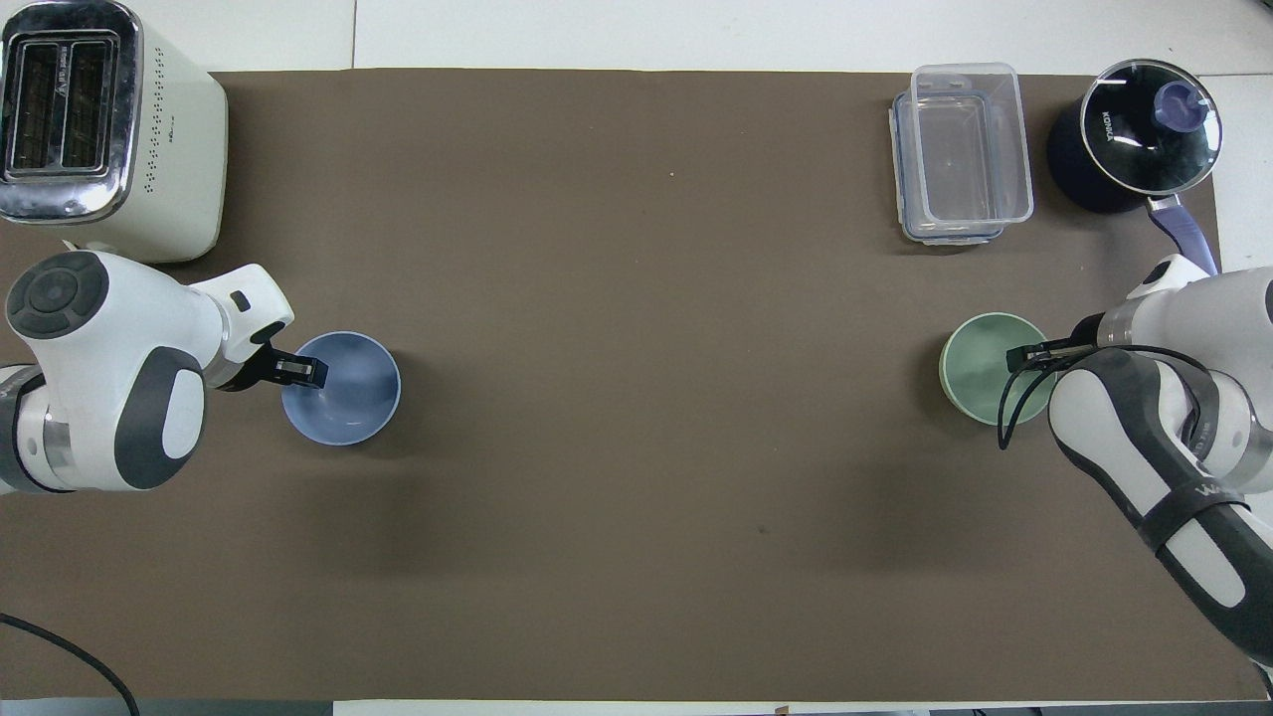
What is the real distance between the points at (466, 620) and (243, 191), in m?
0.618
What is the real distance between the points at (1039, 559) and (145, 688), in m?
1.088
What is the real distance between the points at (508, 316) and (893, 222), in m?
0.509
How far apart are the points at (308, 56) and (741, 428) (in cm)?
75.3
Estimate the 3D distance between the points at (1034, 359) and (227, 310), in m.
0.803
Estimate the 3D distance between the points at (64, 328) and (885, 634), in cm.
85.1
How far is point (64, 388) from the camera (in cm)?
47.4
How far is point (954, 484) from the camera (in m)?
0.840
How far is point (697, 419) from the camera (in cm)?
84.8
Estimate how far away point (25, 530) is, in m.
0.841
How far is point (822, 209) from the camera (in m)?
0.881
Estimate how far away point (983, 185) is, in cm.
88.0
